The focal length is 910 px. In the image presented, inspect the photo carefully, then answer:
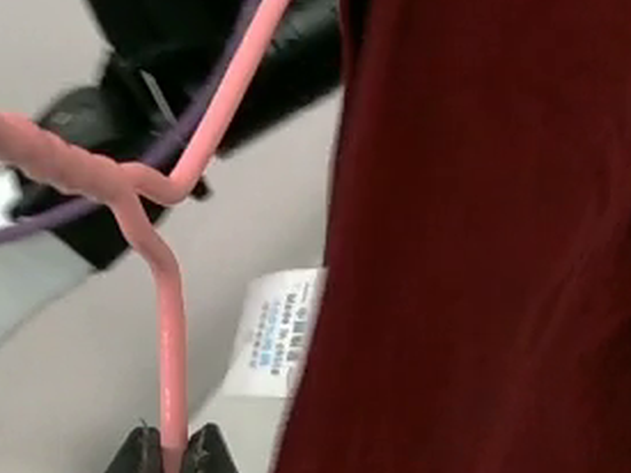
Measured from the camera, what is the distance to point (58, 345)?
2.989 feet

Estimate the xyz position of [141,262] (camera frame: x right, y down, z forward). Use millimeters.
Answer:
(-183, 28, 939)

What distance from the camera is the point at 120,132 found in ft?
1.333

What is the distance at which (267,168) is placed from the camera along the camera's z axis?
99.1cm

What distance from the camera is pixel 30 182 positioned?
40.8cm

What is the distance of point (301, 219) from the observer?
1037mm

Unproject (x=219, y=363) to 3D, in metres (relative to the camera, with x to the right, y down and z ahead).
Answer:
(-0.106, 0.140, 0.986)

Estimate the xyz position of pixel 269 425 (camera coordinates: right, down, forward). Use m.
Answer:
(-0.046, 0.187, 0.886)

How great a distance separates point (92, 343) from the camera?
3.066ft

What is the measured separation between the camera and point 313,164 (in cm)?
102.4

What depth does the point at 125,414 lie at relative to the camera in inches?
38.96

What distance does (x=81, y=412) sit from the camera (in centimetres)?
95.5
